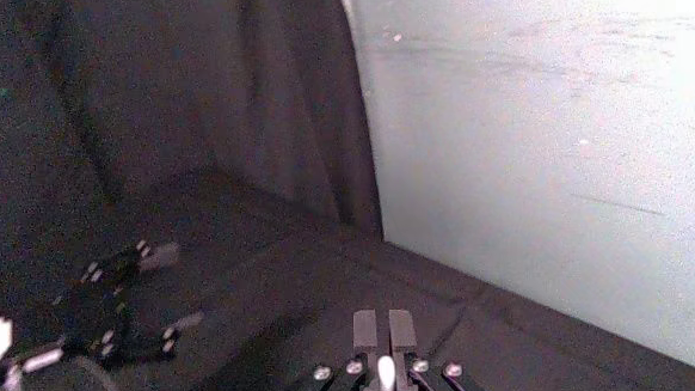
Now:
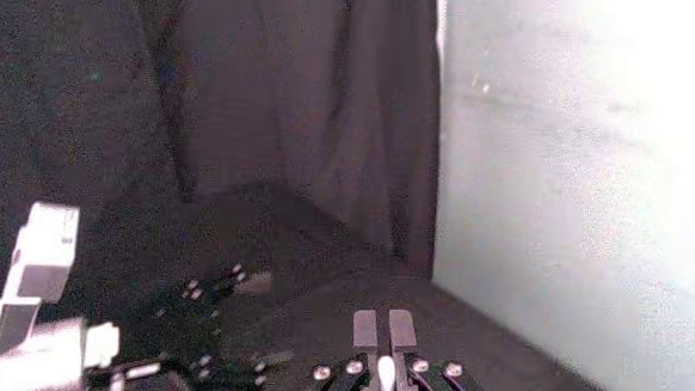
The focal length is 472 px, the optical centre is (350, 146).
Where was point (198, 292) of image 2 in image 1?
[98, 273]
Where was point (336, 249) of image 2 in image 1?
[266, 218]
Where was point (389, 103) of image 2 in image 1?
[307, 68]
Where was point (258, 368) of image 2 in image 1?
[165, 336]
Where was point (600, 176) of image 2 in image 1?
[515, 103]
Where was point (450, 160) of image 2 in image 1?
[379, 117]
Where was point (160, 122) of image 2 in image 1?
[66, 122]
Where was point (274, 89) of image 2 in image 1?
[184, 71]
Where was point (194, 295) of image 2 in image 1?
[93, 278]
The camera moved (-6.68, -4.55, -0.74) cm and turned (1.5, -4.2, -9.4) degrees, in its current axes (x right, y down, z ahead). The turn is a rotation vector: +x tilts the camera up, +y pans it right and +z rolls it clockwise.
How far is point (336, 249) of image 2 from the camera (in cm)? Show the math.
In image 1: (266, 218)
Lens distortion: small
With the camera's turn undone = (266, 218) rotated by (-1.5, 4.2, 9.4) degrees = (289, 218)
Disparity in x = 289 - 336 = -47 px
Pixels from centre = 289 - 350 = -61 px
Depth = (focal length * move right - pixels from centre * move ahead) / disparity = (472 * (-6.68) - (-61) * (-0.74)) / (-47) = (-3152.96 - 45.14) / (-47) = -3198.1 / (-47) = 68.0 cm
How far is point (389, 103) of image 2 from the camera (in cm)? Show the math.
In image 1: (307, 68)
Lens distortion: small
With the camera's turn undone = (307, 68) rotated by (-1.5, 4.2, 9.4) degrees = (354, 78)
Disparity in x = 354 - 389 = -35 px
Pixels from centre = 354 - 350 = 4 px
Depth = (focal length * move right - pixels from centre * move ahead) / disparity = (472 * (-6.68) - 4 * (-0.74)) / (-35) = (-3152.96 - (-2.96)) / (-35) = -3150 / (-35) = 90.0 cm
